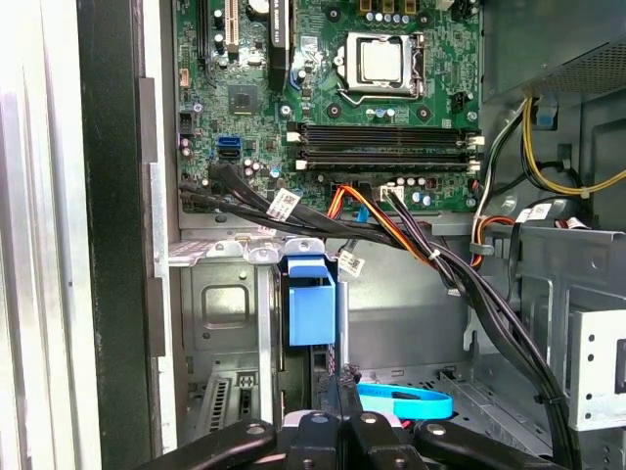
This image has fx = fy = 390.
physical length of the blue bracket at x=311, y=283 (m): 0.04
the blue bracket at x=311, y=283_width (m): 0.02
